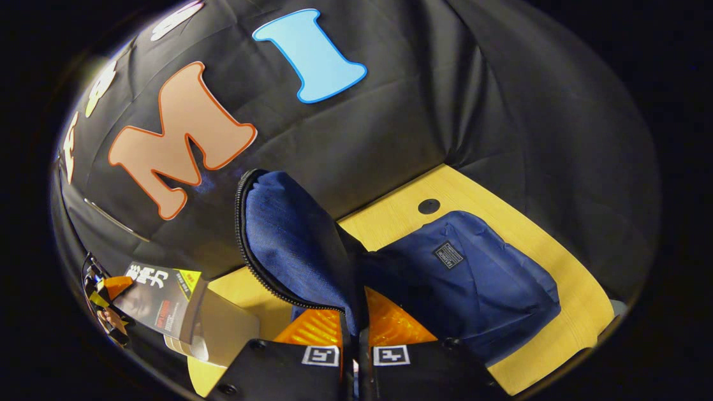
> Out of the bookshelf at pixel (217, 332) and the surface at (310, 189), which one is the farther away?
A: the bookshelf at pixel (217, 332)
B: the surface at (310, 189)
B
> The surface at (456, 84) is it farther from camera than the surface at (233, 317)?
A: Yes
B: No
A
> Say which is nearer to the lens: the surface at (252, 285) or the surface at (185, 221).
A: the surface at (185, 221)
B: the surface at (252, 285)
A
> what depth is the surface at (316, 137) at
A: 40 centimeters
B: 60 centimeters
C: 89 centimeters
D: 132 centimeters
A
> Along the viewing direction, how far away is the surface at (381, 129)?
A: 23 centimeters
B: 43 centimeters
B
> So how far is the bookshelf at pixel (217, 332) from the surface at (233, 317)?
A: 16 centimeters
B: 7 centimeters
B
